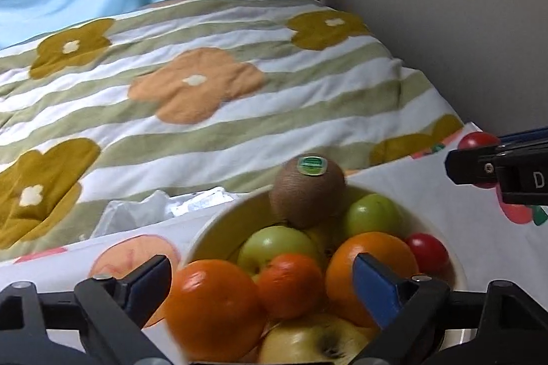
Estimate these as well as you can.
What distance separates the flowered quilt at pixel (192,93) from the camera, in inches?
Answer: Somewhere near 29.6 inches.
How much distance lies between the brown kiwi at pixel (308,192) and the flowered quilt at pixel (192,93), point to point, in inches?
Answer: About 22.3 inches, straight-line.
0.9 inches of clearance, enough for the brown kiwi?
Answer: no
